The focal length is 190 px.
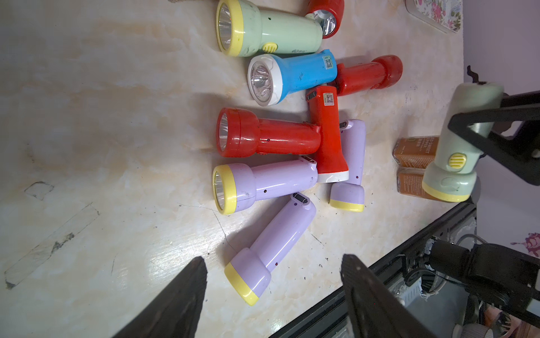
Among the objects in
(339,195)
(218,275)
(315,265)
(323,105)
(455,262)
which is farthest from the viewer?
(455,262)

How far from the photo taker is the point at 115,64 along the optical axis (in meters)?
0.160

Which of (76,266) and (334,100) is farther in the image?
(334,100)

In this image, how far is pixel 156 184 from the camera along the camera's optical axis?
0.586 ft

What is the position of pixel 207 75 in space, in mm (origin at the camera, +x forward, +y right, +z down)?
(196, -67, -85)

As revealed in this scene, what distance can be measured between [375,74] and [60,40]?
1.117 feet

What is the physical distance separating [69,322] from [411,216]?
1.757ft

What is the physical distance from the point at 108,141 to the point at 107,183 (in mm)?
33

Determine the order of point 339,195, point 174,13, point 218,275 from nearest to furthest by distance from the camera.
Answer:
point 174,13
point 218,275
point 339,195

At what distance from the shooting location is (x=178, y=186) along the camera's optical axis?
0.188 meters

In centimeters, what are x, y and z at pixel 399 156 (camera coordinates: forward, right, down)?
(35.7, 24.1, -1.0)

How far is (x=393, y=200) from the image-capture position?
1.226 feet

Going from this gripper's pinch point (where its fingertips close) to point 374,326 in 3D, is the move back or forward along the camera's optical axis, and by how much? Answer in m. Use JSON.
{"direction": "back", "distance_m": 0.023}

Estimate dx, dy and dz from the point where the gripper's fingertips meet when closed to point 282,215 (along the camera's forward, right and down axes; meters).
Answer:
(0.129, 0.013, 0.008)

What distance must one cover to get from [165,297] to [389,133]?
15.83 inches

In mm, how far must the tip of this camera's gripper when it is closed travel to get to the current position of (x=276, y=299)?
197

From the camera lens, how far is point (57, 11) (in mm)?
142

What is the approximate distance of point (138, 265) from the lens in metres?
0.174

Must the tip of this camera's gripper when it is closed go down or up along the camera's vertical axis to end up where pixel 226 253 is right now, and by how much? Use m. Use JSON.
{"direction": "down", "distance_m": 0.048}

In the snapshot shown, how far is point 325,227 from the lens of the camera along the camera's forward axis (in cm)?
28.9

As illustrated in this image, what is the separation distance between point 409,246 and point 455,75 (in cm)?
43.3

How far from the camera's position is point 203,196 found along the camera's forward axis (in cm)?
20.0

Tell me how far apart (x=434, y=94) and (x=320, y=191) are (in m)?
0.390

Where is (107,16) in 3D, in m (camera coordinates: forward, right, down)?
(0.156, -0.137, -0.113)

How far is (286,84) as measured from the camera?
0.193 m

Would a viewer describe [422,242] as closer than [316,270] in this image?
No

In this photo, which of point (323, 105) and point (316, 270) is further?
point (316, 270)
